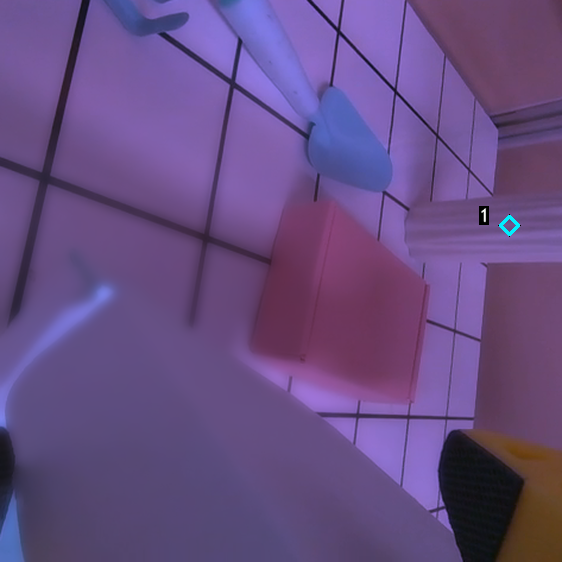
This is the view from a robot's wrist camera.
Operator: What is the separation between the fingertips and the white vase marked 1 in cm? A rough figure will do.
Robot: 39
